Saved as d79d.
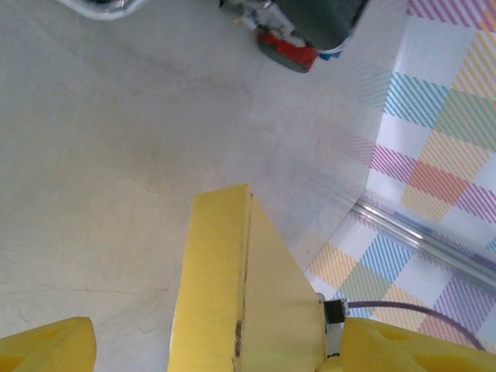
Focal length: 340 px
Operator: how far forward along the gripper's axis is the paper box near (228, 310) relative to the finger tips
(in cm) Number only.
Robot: 3.5
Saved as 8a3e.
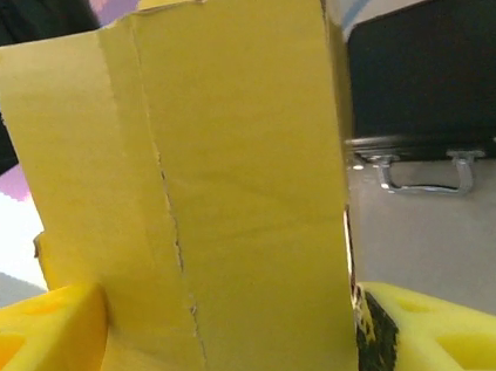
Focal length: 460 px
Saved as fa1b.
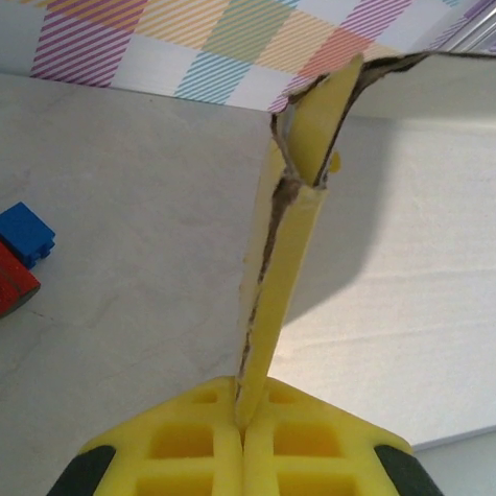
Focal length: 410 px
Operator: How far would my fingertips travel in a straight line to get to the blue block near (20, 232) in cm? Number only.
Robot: 28.8
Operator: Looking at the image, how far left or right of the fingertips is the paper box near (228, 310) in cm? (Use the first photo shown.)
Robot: 0.4 to the right
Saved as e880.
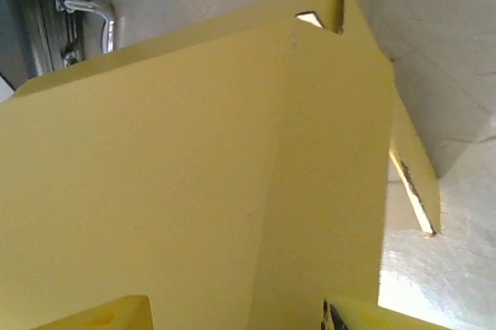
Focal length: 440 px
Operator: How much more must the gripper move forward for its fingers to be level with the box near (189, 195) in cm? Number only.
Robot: 3.3
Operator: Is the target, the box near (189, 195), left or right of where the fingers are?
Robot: left
